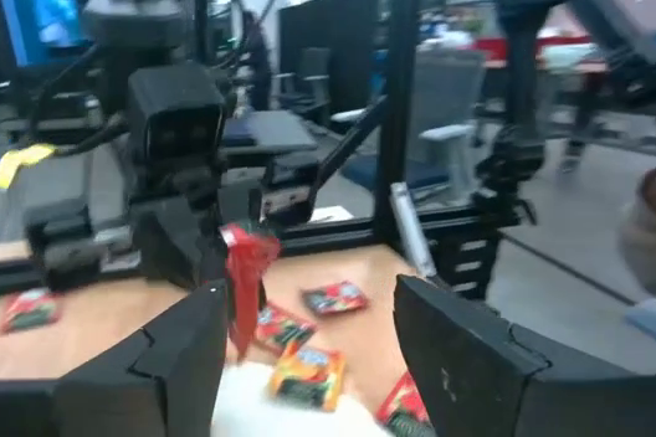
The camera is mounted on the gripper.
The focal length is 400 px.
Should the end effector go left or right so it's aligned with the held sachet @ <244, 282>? left
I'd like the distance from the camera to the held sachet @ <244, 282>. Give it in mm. 181
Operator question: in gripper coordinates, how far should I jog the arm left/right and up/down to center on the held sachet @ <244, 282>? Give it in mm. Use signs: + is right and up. -22, -34
